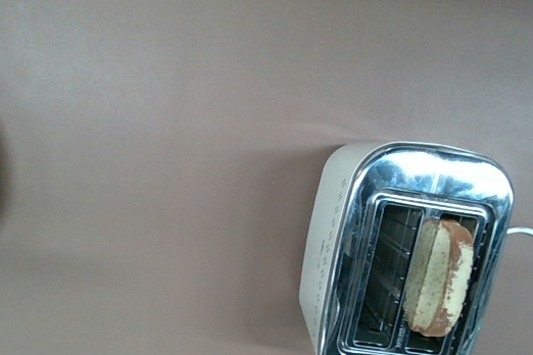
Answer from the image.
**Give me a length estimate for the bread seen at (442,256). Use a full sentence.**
From one end to the other, the bread seen at (442,256) is roughly 11 centimetres.

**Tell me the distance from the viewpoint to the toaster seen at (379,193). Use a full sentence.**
Looking through the camera, the toaster seen at (379,193) is about 35 centimetres away.

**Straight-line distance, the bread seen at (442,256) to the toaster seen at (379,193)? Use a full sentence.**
The distance from the bread seen at (442,256) to the toaster seen at (379,193) is 8 centimetres.

